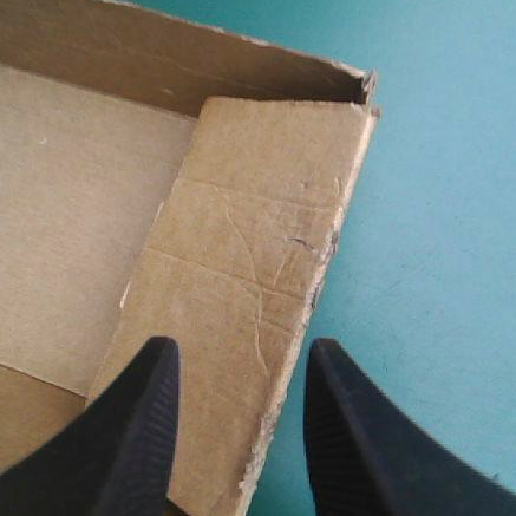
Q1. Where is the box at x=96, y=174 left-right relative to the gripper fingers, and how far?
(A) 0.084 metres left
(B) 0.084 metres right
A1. A

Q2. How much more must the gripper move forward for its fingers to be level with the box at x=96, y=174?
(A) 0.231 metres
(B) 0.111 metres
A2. A

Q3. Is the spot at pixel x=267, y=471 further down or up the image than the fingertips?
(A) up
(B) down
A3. B

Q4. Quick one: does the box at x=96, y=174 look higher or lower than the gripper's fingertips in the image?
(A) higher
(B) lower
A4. A

